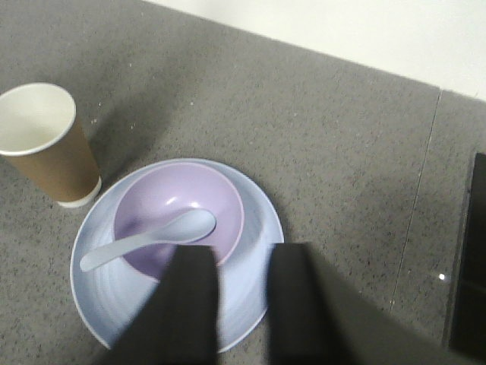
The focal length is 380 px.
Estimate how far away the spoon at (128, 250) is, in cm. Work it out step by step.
Actual size ≈ 14.8 cm
Edges: (82, 269), (214, 217)
Size in pixels = √((214 − 82)² + (269 − 217)²) = 142 px
Depth = focal length × actual size ÷ size in pixels = 380 × 14.8 ÷ 142 = 39.6 cm
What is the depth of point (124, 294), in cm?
38.7
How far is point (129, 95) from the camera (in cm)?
55.6
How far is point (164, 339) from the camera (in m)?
0.071
